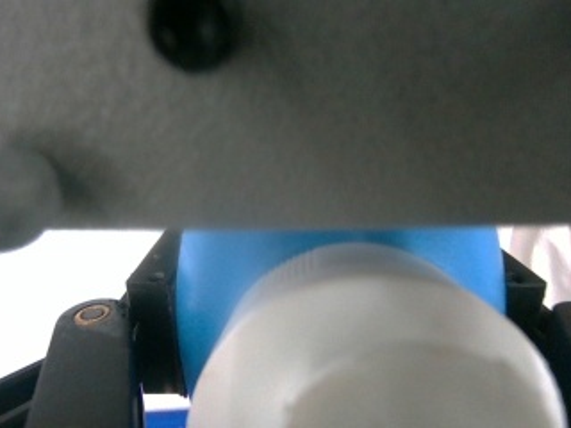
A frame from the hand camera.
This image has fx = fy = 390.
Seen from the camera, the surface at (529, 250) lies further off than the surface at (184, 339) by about 10.8 inches.
